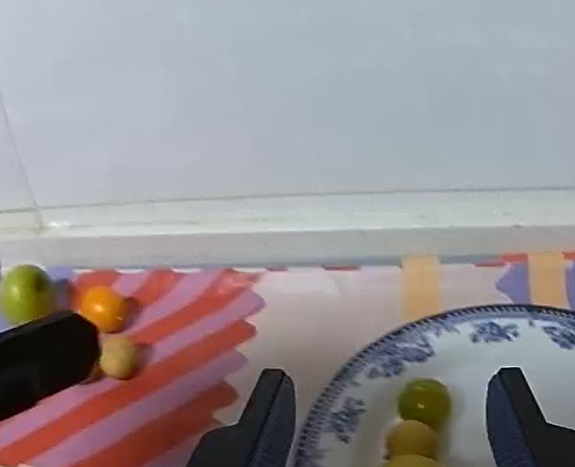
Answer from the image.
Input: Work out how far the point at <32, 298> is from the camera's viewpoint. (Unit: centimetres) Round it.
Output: Approximately 38 cm.
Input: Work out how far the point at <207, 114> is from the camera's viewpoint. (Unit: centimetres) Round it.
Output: Approximately 36 cm.
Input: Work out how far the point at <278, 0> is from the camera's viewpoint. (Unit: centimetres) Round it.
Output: Approximately 30 cm.
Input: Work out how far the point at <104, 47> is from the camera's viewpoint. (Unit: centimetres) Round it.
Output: Approximately 34 cm.
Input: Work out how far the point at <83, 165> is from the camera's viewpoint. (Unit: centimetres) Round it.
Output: Approximately 40 cm.
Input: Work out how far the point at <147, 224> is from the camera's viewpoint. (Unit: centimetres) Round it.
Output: Approximately 41 cm.
